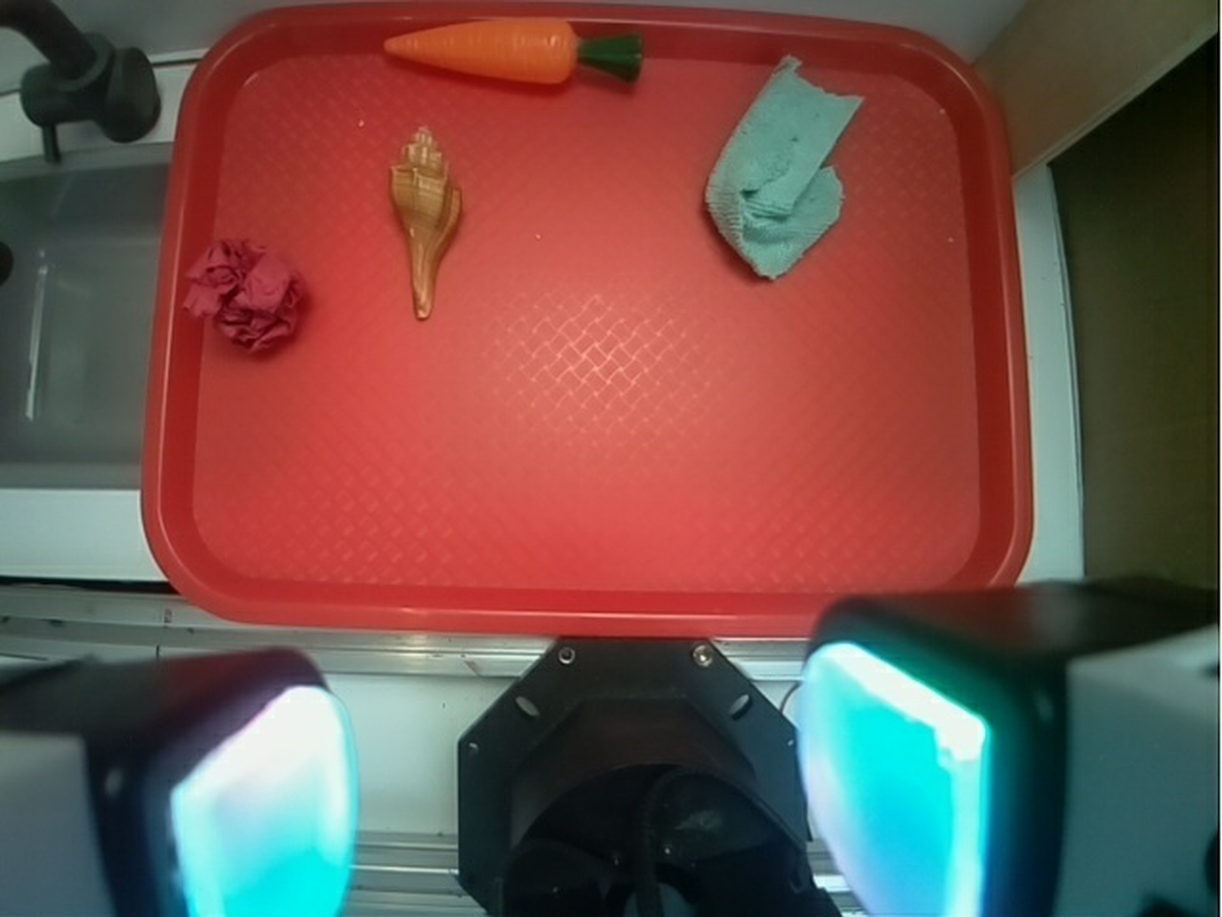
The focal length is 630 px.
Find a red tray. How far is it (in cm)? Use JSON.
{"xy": [631, 535], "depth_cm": 29.0}
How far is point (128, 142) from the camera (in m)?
0.304
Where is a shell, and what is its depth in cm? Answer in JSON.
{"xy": [426, 205], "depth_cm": 27.4}
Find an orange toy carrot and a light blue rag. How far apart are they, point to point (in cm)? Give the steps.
Orange toy carrot: at (499, 50), depth ≈ 28.8 cm
Light blue rag: at (776, 169), depth ≈ 28.3 cm
Difference across the image ≈ 14.1 cm
Depth difference = 28.8 − 28.3 = 0.5 cm
Total distance = √(difference across the image² + depth difference²) = √(14.1² + 0.5²) = 14.1 cm
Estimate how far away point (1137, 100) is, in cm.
25.9
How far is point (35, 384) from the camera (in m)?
0.293
